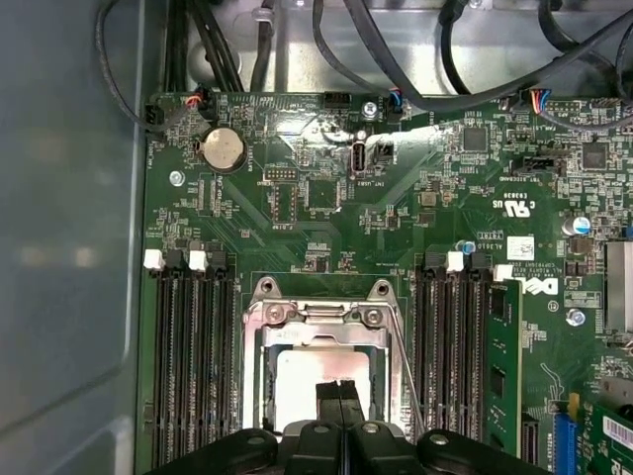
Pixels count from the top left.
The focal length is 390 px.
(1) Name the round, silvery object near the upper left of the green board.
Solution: A coin cell battery
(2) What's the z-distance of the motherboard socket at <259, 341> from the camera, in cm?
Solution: 18.7
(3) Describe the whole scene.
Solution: A green circuit board sits inside a grey metal case, with black cables running across the top. Long black slots stand on both sides of a silver metal frame near the bottom centre. A black gripper reaches in from the bottom edge, over the frame.
